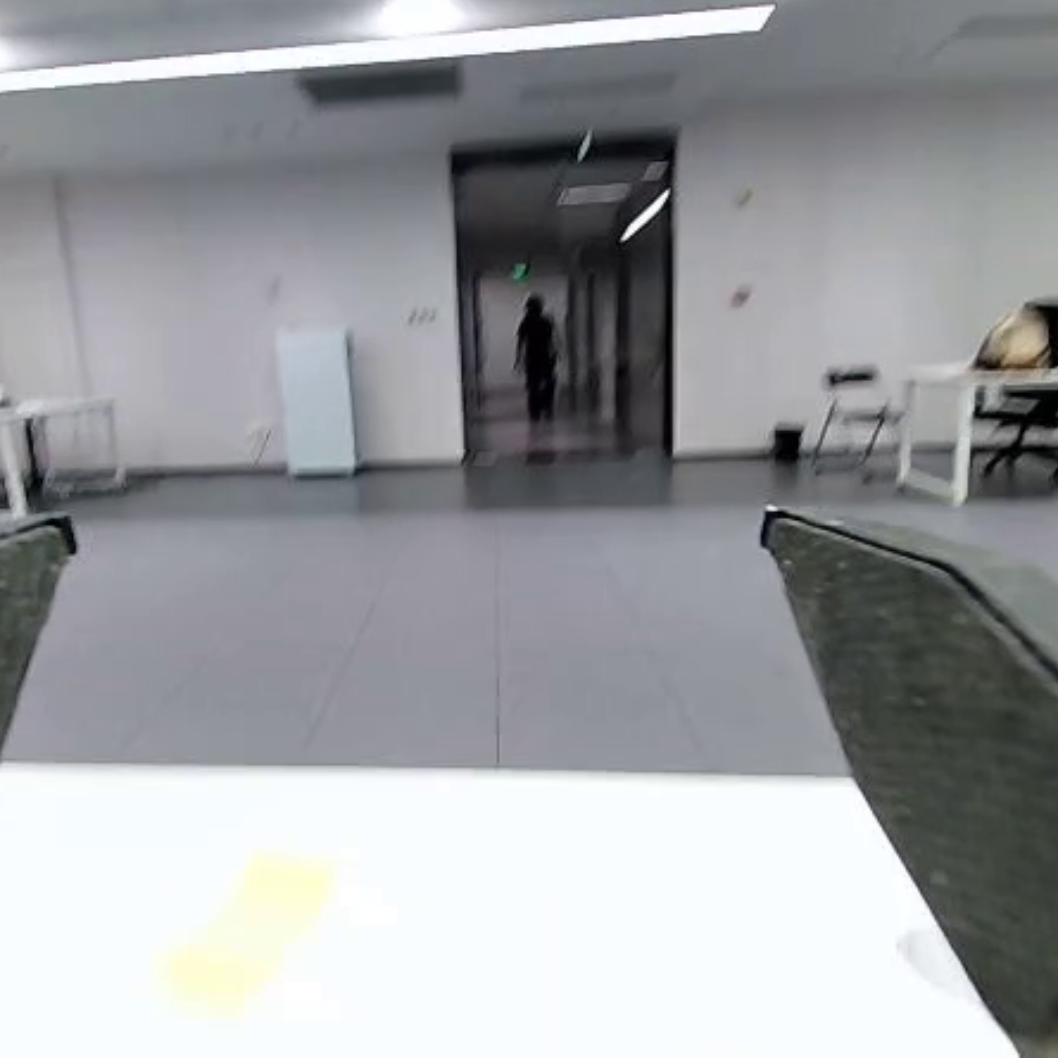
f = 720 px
Measure longest side of the yellow note at 231,961. In mm, please. Roughly is fine.
88
Tell me the distance between the camera and the yellow note at 231,961. In mm, please. Roughly is fine.
338
